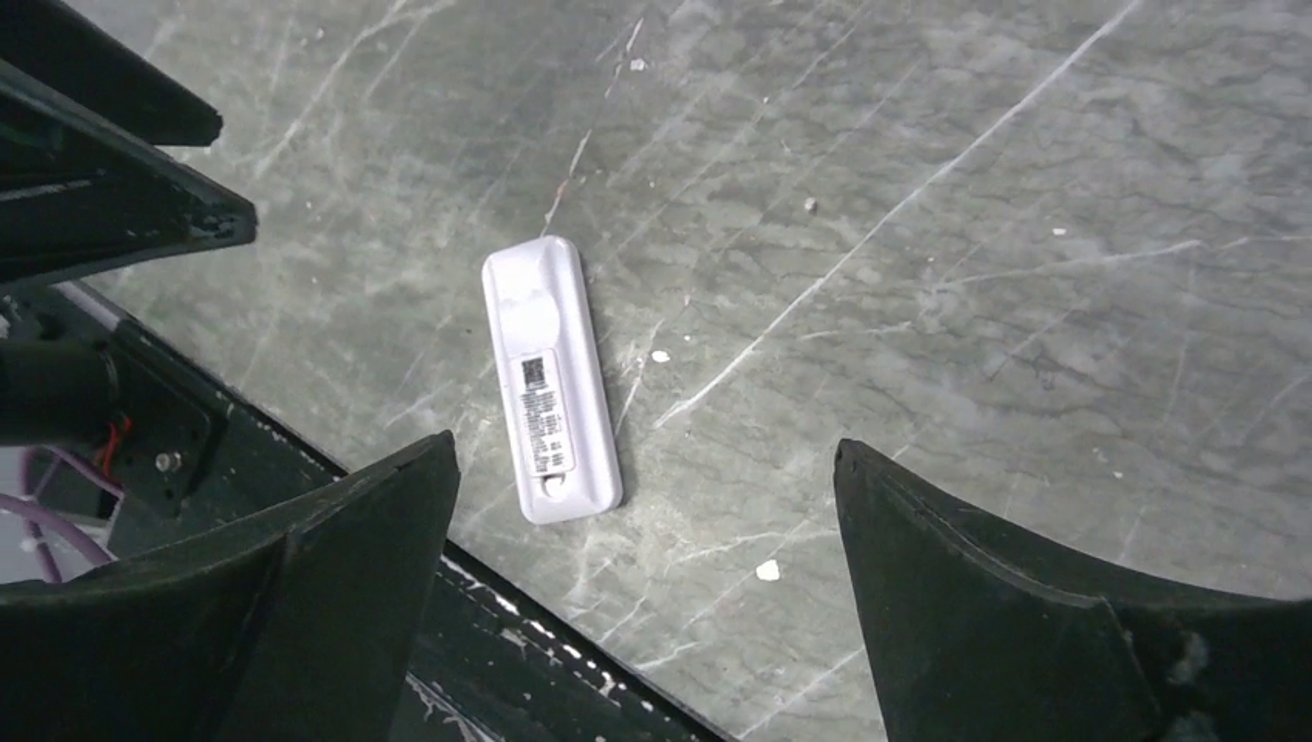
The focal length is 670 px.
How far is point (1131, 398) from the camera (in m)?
0.251
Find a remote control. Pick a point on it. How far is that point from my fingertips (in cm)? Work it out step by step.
Where the fingertips would meet: at (642, 452), depth ≈ 14.9 cm
Remote control: at (550, 379), depth ≈ 30.3 cm
Forward = object depth - fingertip depth = 30.3 - 14.9 = 15.4 cm
Right of the fingertips ≈ -4.7 cm
Down from the fingertips ≈ -1.3 cm
Total distance = sqrt(forward^2 + right^2 + down^2) = sqrt(15.4^2 + (-4.7)^2 + (-1.3)^2) = 16.2 cm
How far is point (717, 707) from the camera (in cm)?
29.5
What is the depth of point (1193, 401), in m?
0.245
